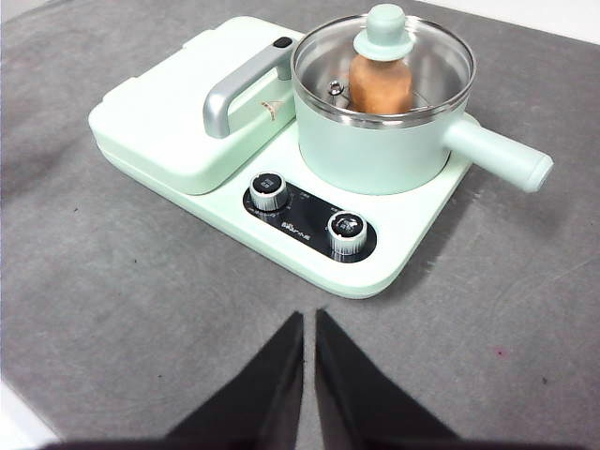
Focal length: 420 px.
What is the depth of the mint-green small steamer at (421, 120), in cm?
38.7
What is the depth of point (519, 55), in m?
0.60
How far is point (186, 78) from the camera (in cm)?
46.1
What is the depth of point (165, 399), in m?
0.34
